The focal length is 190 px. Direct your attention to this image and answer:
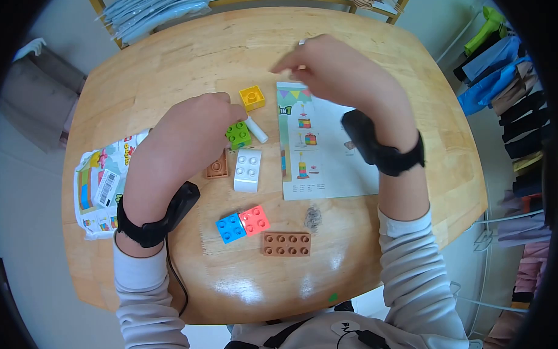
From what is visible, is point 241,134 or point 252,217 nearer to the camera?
point 252,217

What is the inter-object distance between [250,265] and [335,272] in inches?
4.87

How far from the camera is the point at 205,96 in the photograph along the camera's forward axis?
15.4 centimetres

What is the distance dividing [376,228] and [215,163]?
0.265 m

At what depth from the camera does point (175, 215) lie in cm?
17.7

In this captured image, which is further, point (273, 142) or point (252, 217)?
point (273, 142)

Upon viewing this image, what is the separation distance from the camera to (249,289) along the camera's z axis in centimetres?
22.3

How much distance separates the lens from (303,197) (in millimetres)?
261

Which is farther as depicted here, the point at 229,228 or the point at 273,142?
the point at 273,142

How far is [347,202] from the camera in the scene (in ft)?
0.870

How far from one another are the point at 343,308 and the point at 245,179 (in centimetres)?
33.6

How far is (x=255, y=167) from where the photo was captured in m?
0.246

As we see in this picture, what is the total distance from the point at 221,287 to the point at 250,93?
0.292 meters

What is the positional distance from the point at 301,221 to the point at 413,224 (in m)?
0.153

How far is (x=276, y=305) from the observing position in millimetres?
219

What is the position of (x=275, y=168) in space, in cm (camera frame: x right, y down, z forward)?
(-0.5, -0.8, 26.9)

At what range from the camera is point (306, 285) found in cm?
22.8

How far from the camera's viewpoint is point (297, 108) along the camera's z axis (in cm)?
29.3

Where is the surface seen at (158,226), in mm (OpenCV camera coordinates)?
(-112, 47, 143)

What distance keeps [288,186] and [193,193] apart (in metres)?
0.131

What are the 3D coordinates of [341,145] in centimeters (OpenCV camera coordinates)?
(9.9, -4.7, 28.1)
